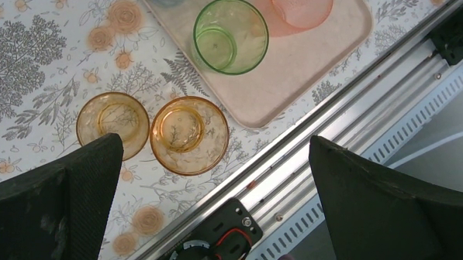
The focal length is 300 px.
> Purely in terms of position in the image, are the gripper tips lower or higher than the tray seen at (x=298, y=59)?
lower
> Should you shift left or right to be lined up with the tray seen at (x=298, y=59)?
right
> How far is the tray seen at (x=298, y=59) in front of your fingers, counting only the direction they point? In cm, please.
25.0
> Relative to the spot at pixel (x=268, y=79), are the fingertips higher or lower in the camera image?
lower
